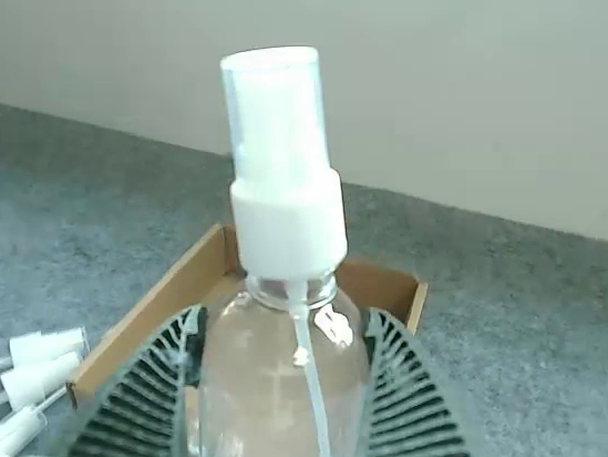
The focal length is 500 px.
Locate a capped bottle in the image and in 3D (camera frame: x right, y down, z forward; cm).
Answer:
(279,383), at (-0.5, 3.3, 10.7)

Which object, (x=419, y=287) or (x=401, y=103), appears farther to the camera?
(x=401, y=103)

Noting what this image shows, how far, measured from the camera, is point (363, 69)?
435 millimetres

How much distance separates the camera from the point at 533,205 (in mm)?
447

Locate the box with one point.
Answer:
(162,310)

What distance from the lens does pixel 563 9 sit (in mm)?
360

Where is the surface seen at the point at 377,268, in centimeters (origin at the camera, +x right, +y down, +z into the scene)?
(4.8, 2.7, 33.0)

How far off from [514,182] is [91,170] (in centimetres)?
39.8

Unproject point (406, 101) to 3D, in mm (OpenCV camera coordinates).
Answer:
(90, -111, 436)

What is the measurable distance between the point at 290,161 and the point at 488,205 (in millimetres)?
402

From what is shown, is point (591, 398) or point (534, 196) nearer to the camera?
point (591, 398)

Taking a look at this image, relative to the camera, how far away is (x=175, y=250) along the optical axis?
1.309ft

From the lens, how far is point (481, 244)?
427 millimetres

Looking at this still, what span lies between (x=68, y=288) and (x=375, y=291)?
0.22 meters

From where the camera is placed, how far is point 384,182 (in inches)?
19.09

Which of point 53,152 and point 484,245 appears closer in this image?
point 484,245

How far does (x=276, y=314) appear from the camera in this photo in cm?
10.8

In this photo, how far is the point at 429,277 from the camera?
0.39 m

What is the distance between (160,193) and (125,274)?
11.3cm
